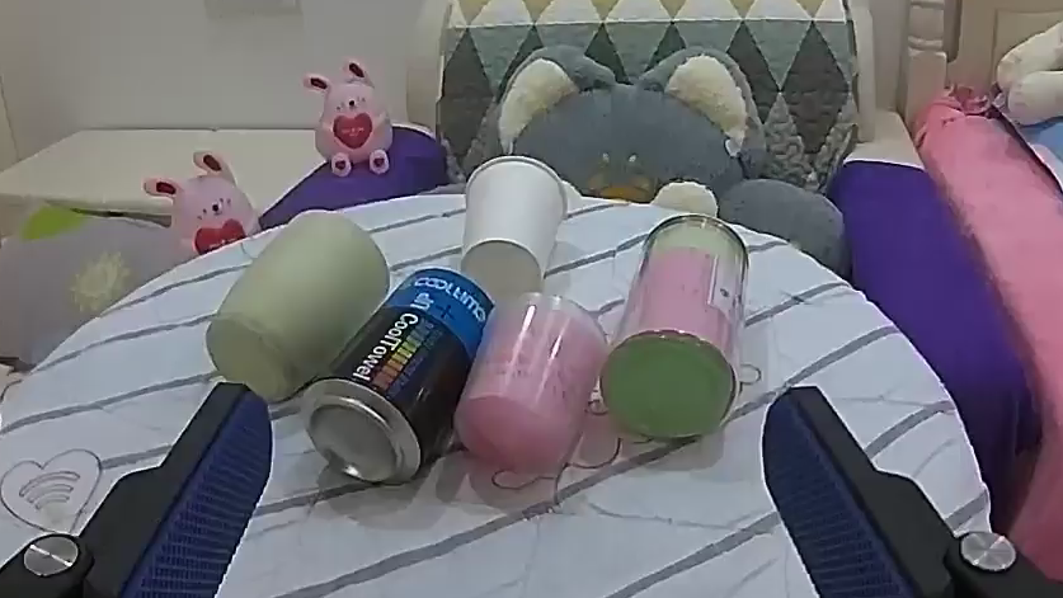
If a depth map placed the white cup @ (x=516, y=203) at the distance where the can @ (x=382, y=410) really is, would the mapped distance for the white cup @ (x=516, y=203) be too low or too high?
too low
If you scatter-plot the objects' pixel coordinates on matplotlib's default y-up axes without inverting them, which of the can @ (x=382, y=410) or the white cup @ (x=516, y=203) is plotted higher?
the can
If the camera's far clipping plane were pulled steadily inward, which of the white cup @ (x=516, y=203) or the can @ (x=382, y=410) would get clipped first?
the white cup
